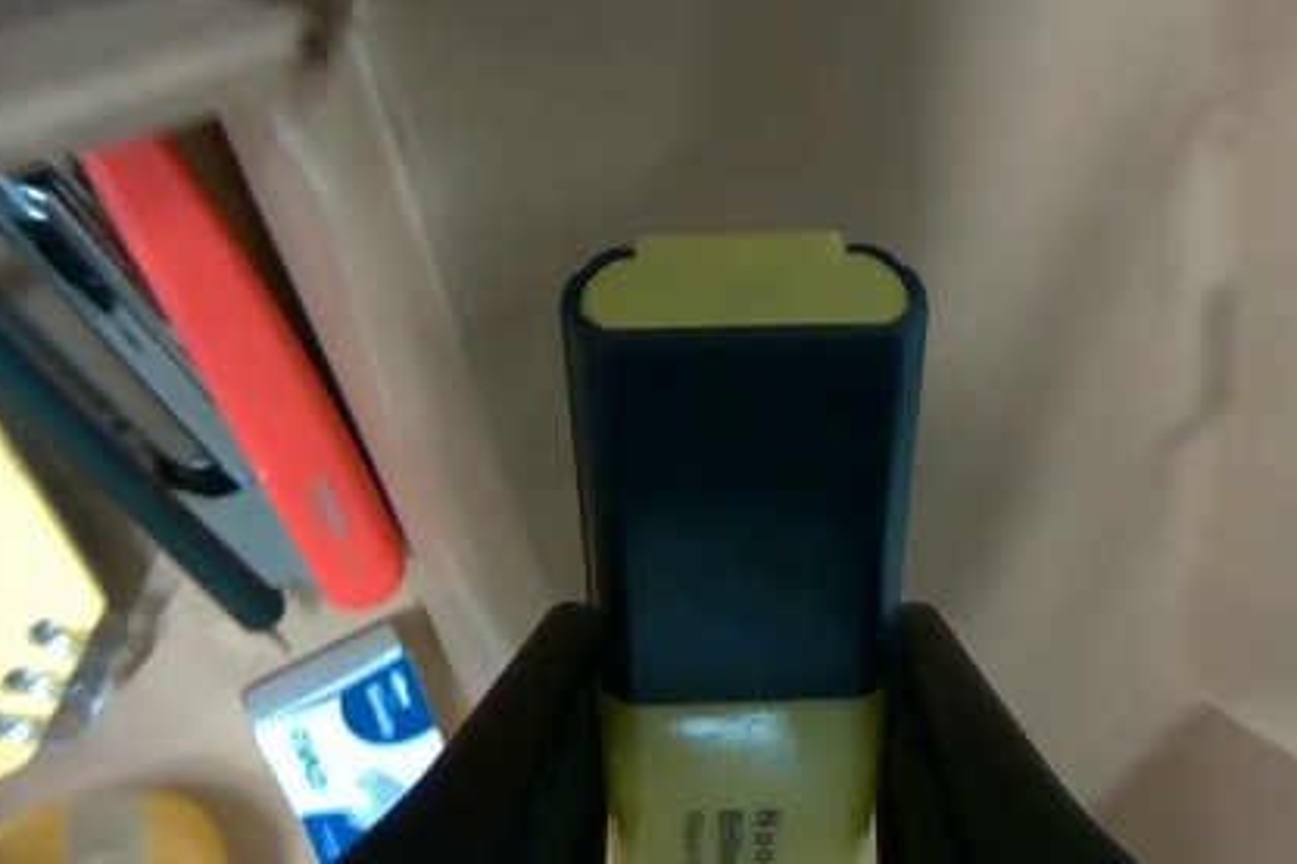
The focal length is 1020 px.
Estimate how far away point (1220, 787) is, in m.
0.21
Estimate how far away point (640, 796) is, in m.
0.08
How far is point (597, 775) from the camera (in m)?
0.09
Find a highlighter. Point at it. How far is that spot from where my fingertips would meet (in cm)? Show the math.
Where the fingertips would meet: at (725, 661), depth ≈ 9.5 cm
Highlighter: at (743, 335), depth ≈ 7.1 cm
Forward = object depth - fingertip depth = 7.1 - 9.5 = -2.4 cm
Right of the fingertips ≈ 0.2 cm
Down from the fingertips ≈ -3.1 cm
Total distance = sqrt(forward^2 + right^2 + down^2) = sqrt((-2.4)^2 + 0.2^2 + (-3.1)^2) = 3.9 cm
